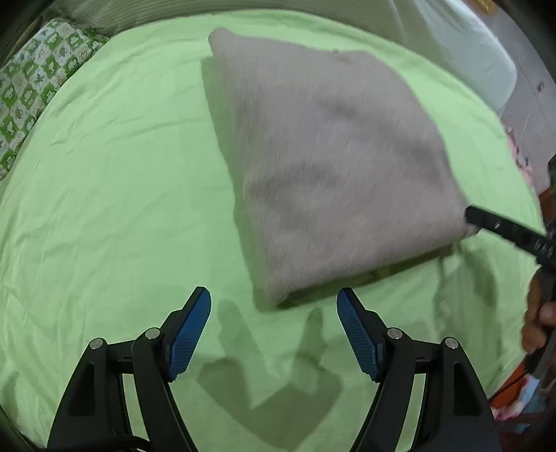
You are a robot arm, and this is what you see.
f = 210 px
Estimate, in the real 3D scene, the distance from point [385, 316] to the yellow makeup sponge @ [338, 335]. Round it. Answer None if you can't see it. None
How far is the green bedsheet @ [104, 194] from where the picture was taken? Round it. Answer None if you can't see it. 0.15 metres.
